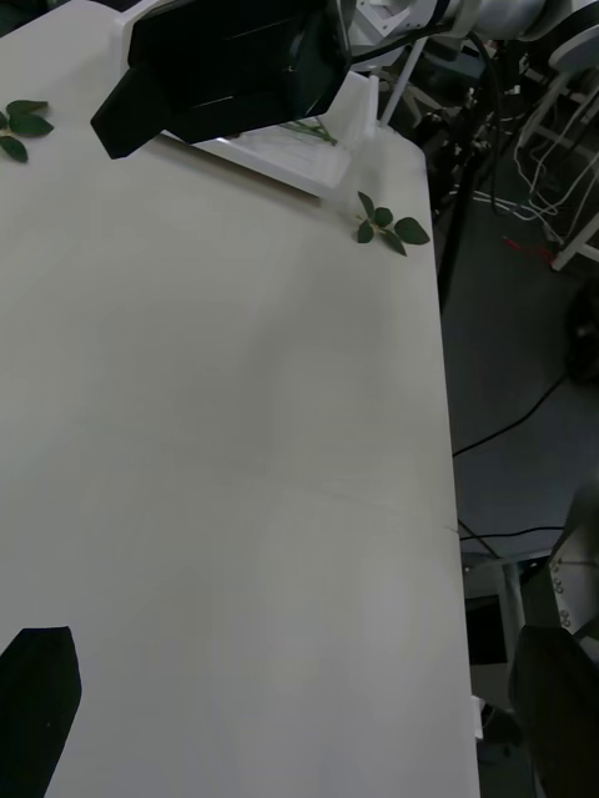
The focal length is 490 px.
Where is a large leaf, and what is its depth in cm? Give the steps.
Pixel: (408, 231)
Edges: (399, 220), (422, 243)
Size in the image = sqrt((422 - 399)**2 + (243 - 220)**2) = 33 px
Actual size ~ 5.4 cm
Depth = focal length * actual size / size in the image = 490 * 5.4 / 33 = 80.2 cm
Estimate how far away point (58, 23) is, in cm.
81.7
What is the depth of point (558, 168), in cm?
346.1
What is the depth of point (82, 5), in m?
0.891
